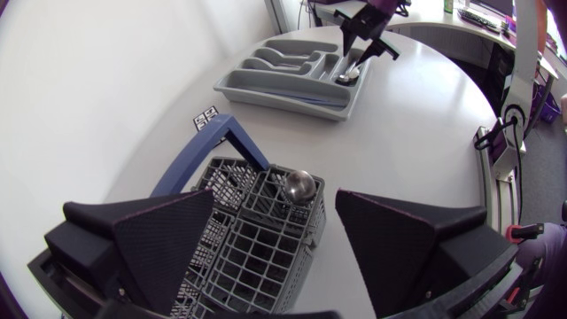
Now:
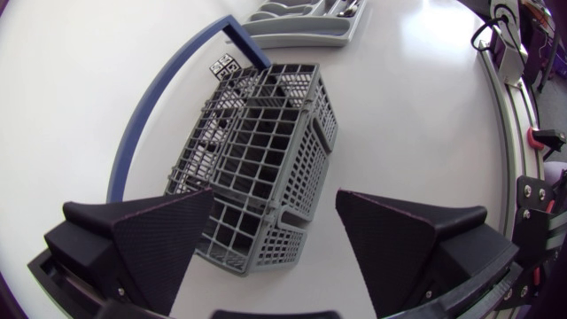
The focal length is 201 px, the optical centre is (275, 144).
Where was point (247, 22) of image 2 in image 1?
[239, 69]
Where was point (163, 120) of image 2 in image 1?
[140, 159]
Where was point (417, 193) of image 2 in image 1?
hidden
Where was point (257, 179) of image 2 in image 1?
[251, 305]
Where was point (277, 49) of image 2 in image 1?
[268, 109]
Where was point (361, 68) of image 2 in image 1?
[357, 152]
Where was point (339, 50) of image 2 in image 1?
[336, 125]
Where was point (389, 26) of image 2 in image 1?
[389, 99]
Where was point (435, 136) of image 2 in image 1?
hidden
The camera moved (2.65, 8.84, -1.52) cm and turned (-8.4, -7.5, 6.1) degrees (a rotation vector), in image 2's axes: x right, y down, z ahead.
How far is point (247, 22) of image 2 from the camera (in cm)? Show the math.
Same point in image 1: (239, 69)
Lens distortion: too large to triangulate
Depth ≈ 52.6 cm
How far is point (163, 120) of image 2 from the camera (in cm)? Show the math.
Same point in image 1: (140, 159)
Lens distortion: too large to triangulate
Depth ≈ 59.3 cm
